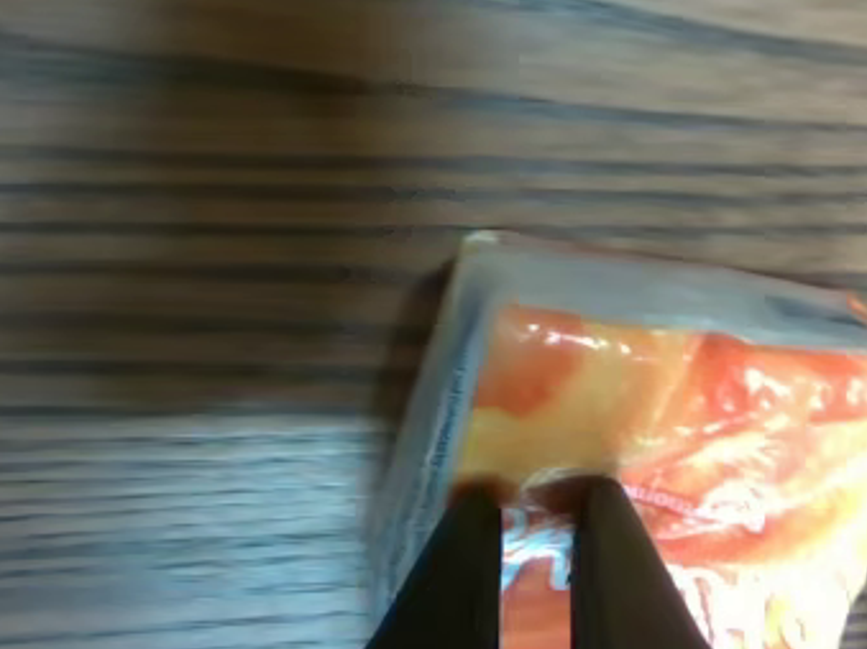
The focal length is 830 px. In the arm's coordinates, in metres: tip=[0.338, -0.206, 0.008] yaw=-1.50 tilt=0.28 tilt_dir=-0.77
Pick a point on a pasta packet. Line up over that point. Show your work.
Pasta packet: at (699, 381)
Going straight down, the gripper lands at: (513, 528)
Gap right in the picture ≈ 0.021 m
Gap up in the picture ≈ 0.017 m
Picture right, in the arm's axes = (cos(yaw), sin(yaw)) = (cos(-1.50), sin(-1.50)) = (0.071, -0.997)
Picture up, in the arm's axes = (-sin(yaw), cos(yaw)) = (0.997, 0.071)
Move = gap right × picture right + gap up × picture up = 0.021 × (0.071, -0.997) + 0.017 × (0.997, 0.071) = (0.018, -0.020) m
Target = tip + move = (0.338, -0.206) + (0.018, -0.020) = (0.356, -0.226) m
Length of the move = √(0.018² + (-0.020)²) = 0.027 m
Lined up to begin with (within 0.02 m)? 0.027 ≥ 0.02, so no
